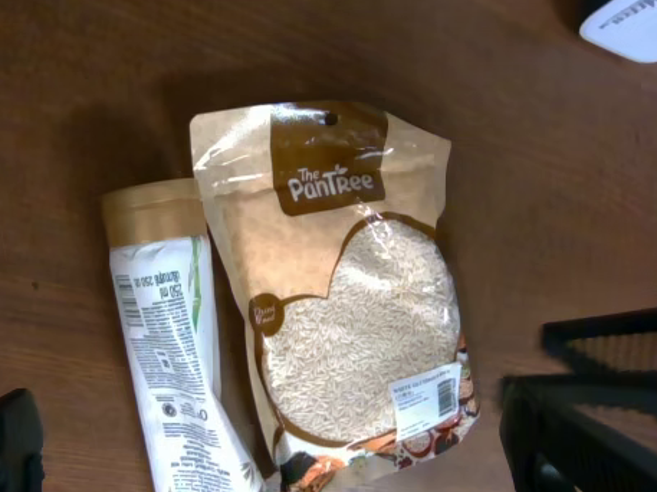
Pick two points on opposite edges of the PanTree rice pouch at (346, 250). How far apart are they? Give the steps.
Physical span ≈ 22.2 cm
Endpoints: (307, 103), (403, 466)
Apparent span = √((403 - 307)² + (466 - 103)²) = 375 px
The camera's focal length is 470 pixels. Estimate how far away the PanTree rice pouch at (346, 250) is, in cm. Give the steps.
Distance = focal length · physical span / apparent span = 470 · 22.2 / 375 = 27.8 cm
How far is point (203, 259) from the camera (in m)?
0.22
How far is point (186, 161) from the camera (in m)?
0.26
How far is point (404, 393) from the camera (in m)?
0.28
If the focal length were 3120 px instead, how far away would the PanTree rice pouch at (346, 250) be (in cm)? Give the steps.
Distance = focal length · physical span / apparent span = 3120 · 22.2 / 375 = 184.7 cm
